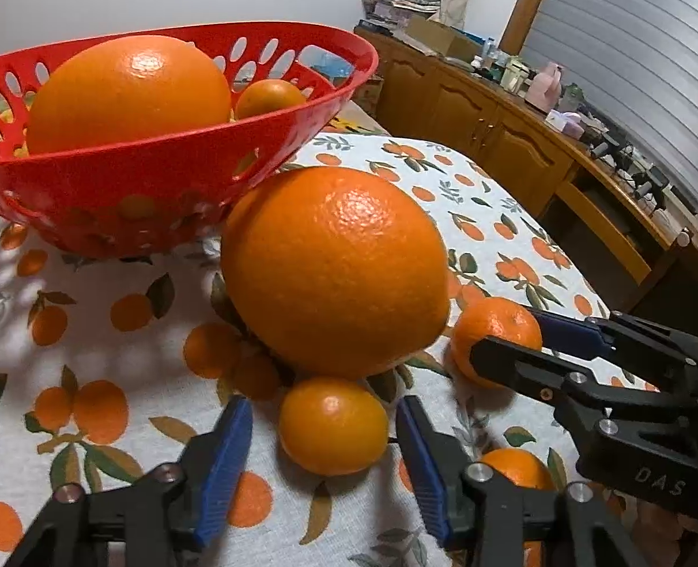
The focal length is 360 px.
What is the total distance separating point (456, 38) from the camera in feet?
4.317

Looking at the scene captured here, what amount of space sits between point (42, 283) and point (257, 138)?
13.6 centimetres

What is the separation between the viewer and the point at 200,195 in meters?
0.113

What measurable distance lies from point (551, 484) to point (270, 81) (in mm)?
222

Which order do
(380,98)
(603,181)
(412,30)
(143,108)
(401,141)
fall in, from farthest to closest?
(380,98) → (412,30) → (603,181) → (401,141) → (143,108)

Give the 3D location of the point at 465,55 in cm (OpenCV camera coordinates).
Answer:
(57.9, -112.0, 140.3)

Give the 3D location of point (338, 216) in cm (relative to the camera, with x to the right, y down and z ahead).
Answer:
(-0.3, -2.0, 10.3)

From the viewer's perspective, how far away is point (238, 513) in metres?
0.098

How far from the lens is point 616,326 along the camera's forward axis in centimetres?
14.7

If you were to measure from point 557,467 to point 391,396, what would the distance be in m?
0.102

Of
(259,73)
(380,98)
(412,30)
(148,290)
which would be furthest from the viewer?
(380,98)

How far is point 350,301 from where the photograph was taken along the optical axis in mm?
100

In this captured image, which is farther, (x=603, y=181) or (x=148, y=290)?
(x=603, y=181)

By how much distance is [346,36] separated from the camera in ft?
0.584

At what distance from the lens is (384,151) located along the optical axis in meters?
0.315

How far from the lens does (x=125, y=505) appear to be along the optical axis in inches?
2.26

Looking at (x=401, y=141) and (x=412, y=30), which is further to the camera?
(x=412, y=30)

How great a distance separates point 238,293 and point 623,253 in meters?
1.219

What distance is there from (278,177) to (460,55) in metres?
1.759

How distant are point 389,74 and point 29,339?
6.415 feet

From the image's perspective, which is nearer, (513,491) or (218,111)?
(513,491)

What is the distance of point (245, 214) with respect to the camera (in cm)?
11.2

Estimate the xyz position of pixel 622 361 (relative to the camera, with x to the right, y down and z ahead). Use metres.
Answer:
(0.147, 0.037, 0.144)
